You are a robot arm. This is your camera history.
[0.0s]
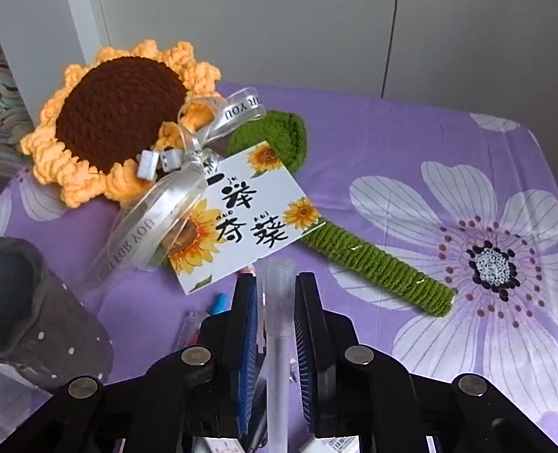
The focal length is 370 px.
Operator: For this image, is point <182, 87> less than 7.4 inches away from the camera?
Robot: no
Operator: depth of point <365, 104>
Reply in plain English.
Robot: Looking through the camera, point <365, 104> is about 15.6 inches away.
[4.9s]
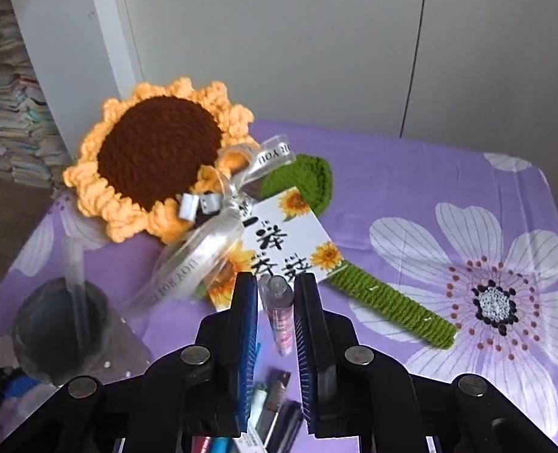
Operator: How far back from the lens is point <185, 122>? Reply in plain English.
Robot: In this image, the depth of point <185, 122> is roughly 13.6 inches.
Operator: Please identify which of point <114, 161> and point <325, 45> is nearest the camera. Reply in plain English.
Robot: Of point <114, 161> and point <325, 45>, nearest the camera position is point <114, 161>.
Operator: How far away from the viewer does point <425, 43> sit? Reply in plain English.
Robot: Point <425, 43> has a depth from the camera of 20.4 inches.
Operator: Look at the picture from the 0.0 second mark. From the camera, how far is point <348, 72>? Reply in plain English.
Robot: The camera depth at point <348, 72> is 23.6 inches.
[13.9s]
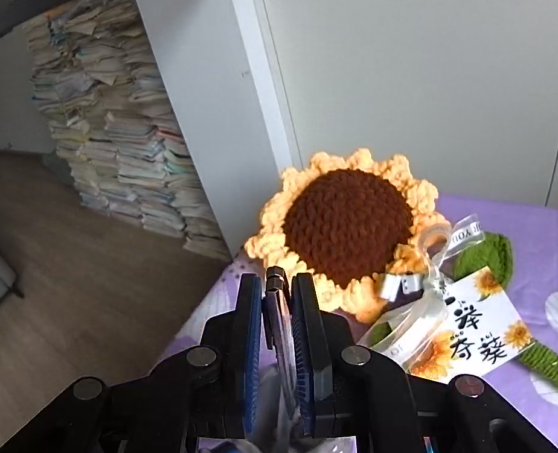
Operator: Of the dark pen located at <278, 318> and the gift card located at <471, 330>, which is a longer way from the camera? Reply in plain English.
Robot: Comparing the dark pen located at <278, 318> with the gift card located at <471, 330>, the object at greater depth is the gift card.
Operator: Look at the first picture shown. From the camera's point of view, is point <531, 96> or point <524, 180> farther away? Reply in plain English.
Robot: Of point <524, 180> and point <531, 96>, the more remote from the camera is point <531, 96>.
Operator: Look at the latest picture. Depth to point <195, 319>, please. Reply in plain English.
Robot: The picture puts point <195, 319> at a depth of 15.4 inches.
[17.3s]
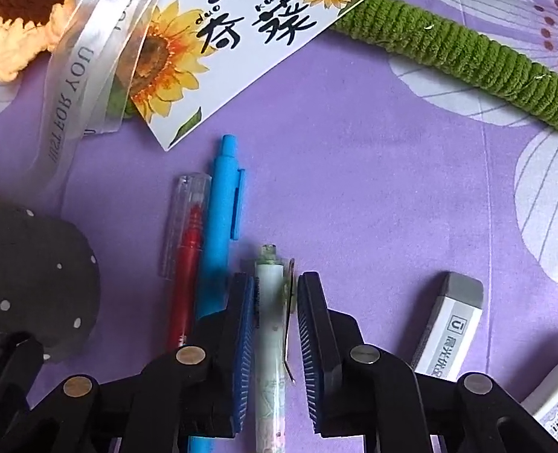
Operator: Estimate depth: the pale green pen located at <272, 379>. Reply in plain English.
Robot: From the viewpoint of this photo, the pale green pen located at <272, 379> is 4.6 inches away.
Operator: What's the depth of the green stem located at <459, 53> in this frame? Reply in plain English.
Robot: The camera depth at the green stem located at <459, 53> is 4.9 inches.
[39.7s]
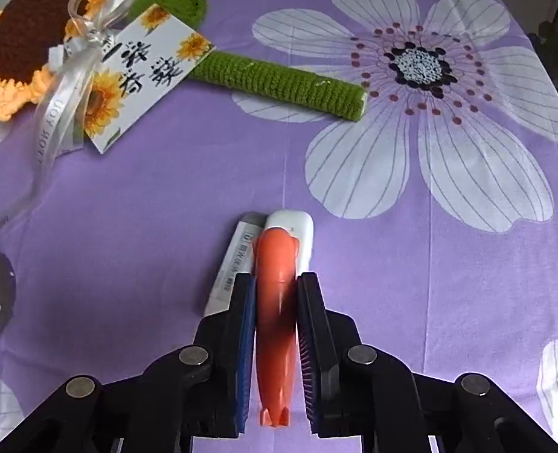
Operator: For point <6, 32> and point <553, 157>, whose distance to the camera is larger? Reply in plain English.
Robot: Measured from the camera, the farther of point <6, 32> and point <553, 157> is point <6, 32>.
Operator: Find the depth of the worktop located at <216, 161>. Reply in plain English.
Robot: The worktop located at <216, 161> appears at a camera distance of 9.2 inches.
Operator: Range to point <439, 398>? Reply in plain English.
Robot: From where the picture was taken, point <439, 398> is about 2.8 inches away.
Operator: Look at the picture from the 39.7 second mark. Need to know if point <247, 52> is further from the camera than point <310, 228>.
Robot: yes
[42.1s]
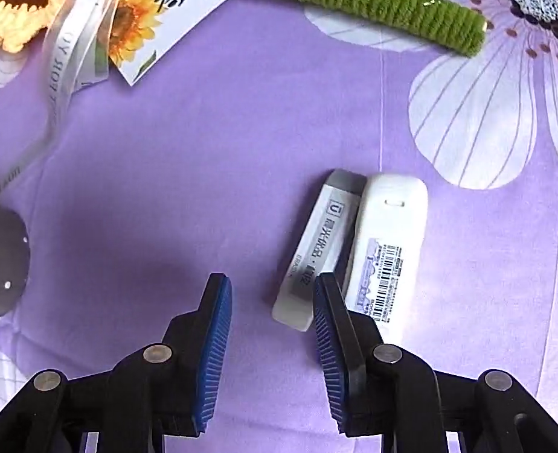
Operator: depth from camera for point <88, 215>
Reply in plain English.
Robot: Point <88, 215> is at a depth of 7.2 inches.
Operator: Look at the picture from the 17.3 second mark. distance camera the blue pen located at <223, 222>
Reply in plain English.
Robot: The distance from the camera to the blue pen located at <223, 222> is 5.6 inches.
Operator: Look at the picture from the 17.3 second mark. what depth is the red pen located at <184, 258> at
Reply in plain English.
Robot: The red pen located at <184, 258> lies at roughly 5.6 inches from the camera.
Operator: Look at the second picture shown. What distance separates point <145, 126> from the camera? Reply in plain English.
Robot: The depth of point <145, 126> is 13.0 inches.
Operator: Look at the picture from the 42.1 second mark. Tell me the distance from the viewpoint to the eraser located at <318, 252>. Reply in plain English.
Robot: From the lens, the eraser located at <318, 252> is about 5.5 inches away.
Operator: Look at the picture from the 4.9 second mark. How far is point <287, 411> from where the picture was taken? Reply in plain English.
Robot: The z-distance from the camera to point <287, 411> is 9.6 inches.
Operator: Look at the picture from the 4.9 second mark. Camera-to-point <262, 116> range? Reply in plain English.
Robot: Point <262, 116> sits 27.8 inches from the camera.
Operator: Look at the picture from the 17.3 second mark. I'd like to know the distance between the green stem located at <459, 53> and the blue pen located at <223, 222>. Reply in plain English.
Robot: The 3D distance between the green stem located at <459, 53> and the blue pen located at <223, 222> comes to 4.6 inches.
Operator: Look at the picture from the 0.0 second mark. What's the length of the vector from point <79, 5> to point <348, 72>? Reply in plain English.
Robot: Going straight from point <79, 5> to point <348, 72> covers 19.8 inches.
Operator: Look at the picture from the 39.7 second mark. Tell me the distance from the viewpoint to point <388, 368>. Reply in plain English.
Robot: Relative to the camera, point <388, 368> sits at a depth of 2.9 inches.
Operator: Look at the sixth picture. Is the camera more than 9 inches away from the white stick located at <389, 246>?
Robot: no
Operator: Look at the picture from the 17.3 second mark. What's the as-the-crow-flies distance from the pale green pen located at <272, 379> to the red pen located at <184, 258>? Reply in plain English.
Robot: The red pen located at <184, 258> lies at a distance from the pale green pen located at <272, 379> of about 2.2 inches.
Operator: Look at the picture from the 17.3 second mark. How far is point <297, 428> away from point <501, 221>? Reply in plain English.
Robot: Point <297, 428> and point <501, 221> are 4.4 inches apart.
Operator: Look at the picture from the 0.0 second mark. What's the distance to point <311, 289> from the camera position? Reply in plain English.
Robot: The camera sees point <311, 289> at a depth of 4.5 inches.
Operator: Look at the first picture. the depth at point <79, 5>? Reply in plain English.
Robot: The z-distance from the camera to point <79, 5> is 19.9 inches.
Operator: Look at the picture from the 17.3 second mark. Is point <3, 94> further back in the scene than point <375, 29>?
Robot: yes
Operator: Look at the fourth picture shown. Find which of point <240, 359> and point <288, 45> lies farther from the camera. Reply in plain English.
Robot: Of the two, point <240, 359> and point <288, 45>, the farther is point <288, 45>.
